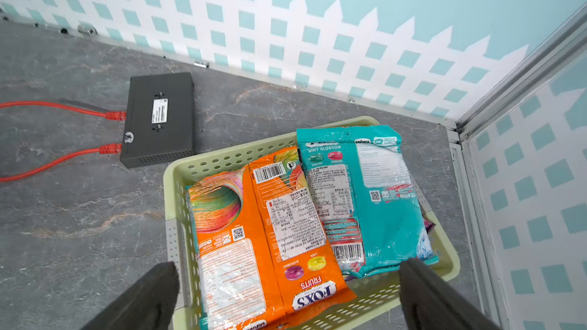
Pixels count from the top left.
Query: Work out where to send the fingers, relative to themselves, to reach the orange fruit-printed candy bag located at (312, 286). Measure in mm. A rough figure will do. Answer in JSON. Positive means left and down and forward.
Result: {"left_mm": -23, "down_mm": 127, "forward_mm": 85}
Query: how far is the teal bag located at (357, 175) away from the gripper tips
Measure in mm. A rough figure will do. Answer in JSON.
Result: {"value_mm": 210}
